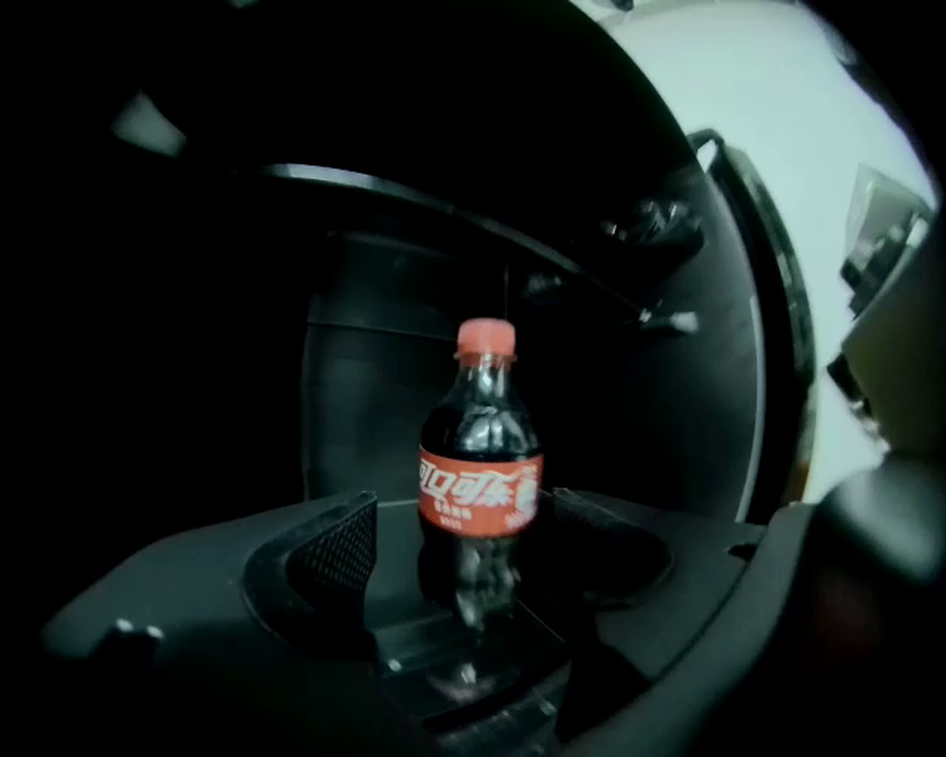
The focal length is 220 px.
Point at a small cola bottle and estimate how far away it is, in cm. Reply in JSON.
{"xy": [481, 475], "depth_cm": 7.8}
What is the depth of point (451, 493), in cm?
8.0
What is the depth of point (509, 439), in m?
0.09
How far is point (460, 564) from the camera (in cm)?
8.3
